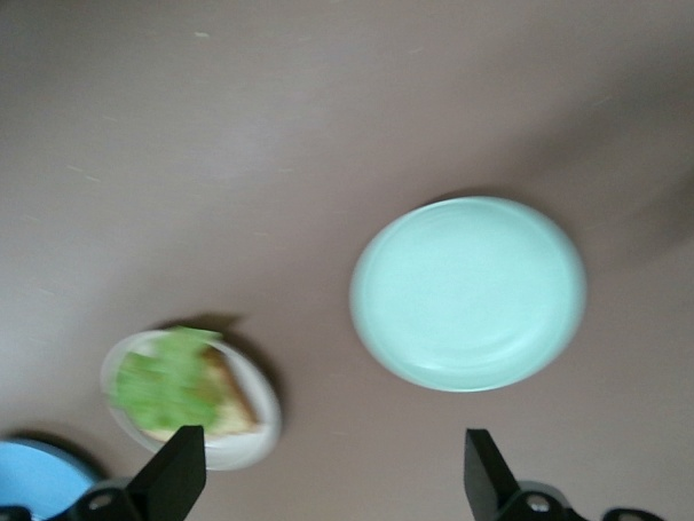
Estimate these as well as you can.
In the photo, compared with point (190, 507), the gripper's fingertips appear higher.
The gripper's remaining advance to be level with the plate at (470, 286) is 25.9 cm.
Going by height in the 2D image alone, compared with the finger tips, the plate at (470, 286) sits higher.
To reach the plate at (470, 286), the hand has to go right.
